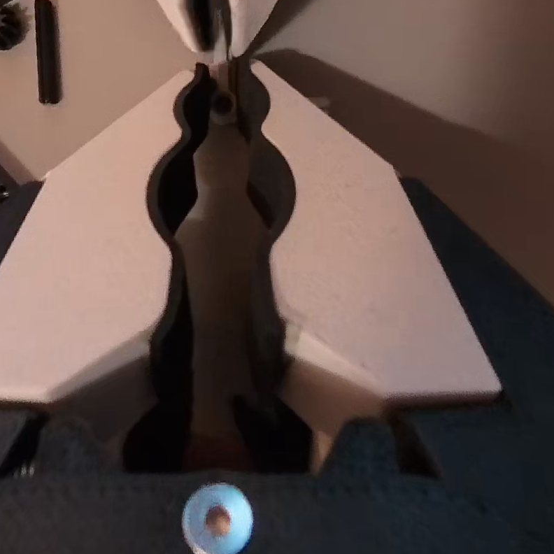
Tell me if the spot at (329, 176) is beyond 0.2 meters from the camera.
Nope.
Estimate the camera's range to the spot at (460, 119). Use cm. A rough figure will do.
14 centimeters.
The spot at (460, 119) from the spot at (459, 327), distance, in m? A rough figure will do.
0.09 meters.
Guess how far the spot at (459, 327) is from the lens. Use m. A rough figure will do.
0.08 meters.
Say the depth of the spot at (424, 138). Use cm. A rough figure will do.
14 centimeters.
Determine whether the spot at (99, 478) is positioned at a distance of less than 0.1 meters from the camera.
Yep.
